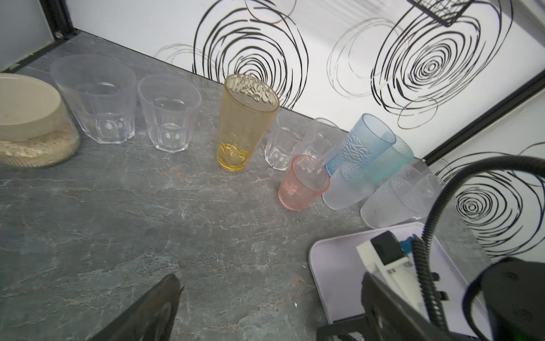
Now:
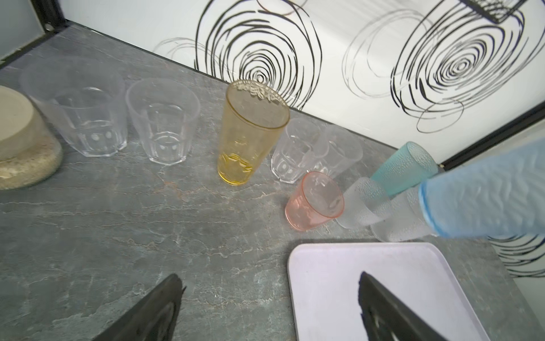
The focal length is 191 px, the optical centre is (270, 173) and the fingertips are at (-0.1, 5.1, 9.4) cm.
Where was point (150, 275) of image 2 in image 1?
[159, 241]
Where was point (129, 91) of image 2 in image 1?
[141, 83]
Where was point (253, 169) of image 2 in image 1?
[248, 155]
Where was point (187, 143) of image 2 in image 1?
[189, 133]
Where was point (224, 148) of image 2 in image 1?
[222, 138]
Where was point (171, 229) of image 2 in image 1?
[177, 205]
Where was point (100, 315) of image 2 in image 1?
[118, 272]
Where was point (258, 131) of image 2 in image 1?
[252, 115]
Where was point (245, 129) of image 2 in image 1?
[241, 115]
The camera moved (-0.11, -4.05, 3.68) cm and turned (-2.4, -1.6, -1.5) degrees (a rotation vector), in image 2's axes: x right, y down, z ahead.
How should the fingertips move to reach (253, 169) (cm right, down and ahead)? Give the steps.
Match in image 1: (248, 155)
Lens distortion: small, but non-square pixels can throw off triangulation
Estimated depth ≈ 29.6 cm
Right of the camera = (x − centre x) × depth ÷ focal length = (253 − 270) × 29.6 ÷ 191 = -2.6 cm
Down from the camera = (y − centre y) × depth ÷ focal length = (169 − 173) × 29.6 ÷ 191 = -0.6 cm
Offset = (right, down, depth) − fingertips = (-2.6, -0.6, 29.6) − (-0.1, 5.1, 9.4) = (-2.5, -5.7, 20.2) cm
Would closing now pinch that exact spot? no
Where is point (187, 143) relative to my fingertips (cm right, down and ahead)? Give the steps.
Match in image 1: (189, 133)
Lens distortion: small, but non-square pixels can throw off triangulation
Estimated depth ≈ 29.1 cm
Right of the camera ≈ -12.7 cm
Down from the camera ≈ -4.3 cm
Offset = (right, down, depth) − fingertips = (-12.7, -4.3, 29.1) − (-0.1, 5.1, 9.4) = (-12.6, -9.4, 19.7) cm
Would closing now pinch that exact spot? no
